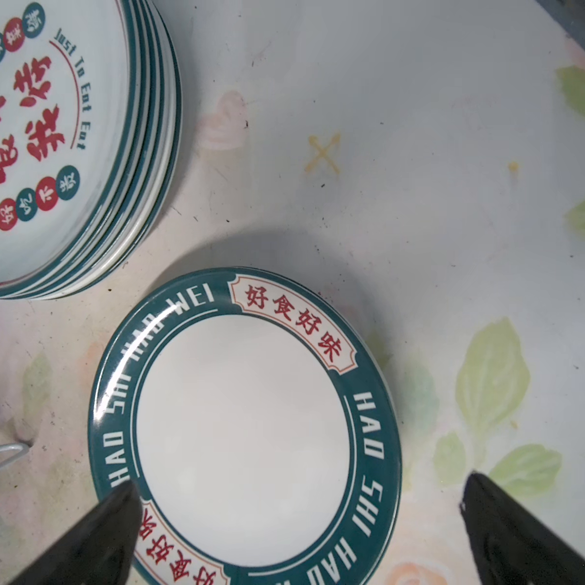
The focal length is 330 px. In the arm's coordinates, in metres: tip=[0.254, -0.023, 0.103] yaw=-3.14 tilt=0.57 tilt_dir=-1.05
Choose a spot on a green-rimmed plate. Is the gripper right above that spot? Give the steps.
Green-rimmed plate: pixel (243, 425)
Going straight down, the gripper lands at: (340, 416)
Error right in the image ≈ -0.060 m
Error up in the image ≈ -0.013 m
Image right, in the arm's axes = (cos(yaw), sin(yaw)) = (cos(-3.14), sin(-3.14)) = (-1.000, -0.002)
Image up, in the arm's axes = (-sin(yaw), cos(yaw)) = (0.002, -1.000)
Move = error right × image right + error up × image up = -0.060 × (-1.000, -0.002) + (-0.013) × (0.002, -1.000) = (0.060, 0.013) m
Target = tip + move = (0.254, -0.023) + (0.060, 0.013) = (0.314, -0.010) m
Length of the move = √(0.060² + 0.013²) = 0.061 m
Lined up (within 0.02 m)? 0.061 ≥ 0.02, so no
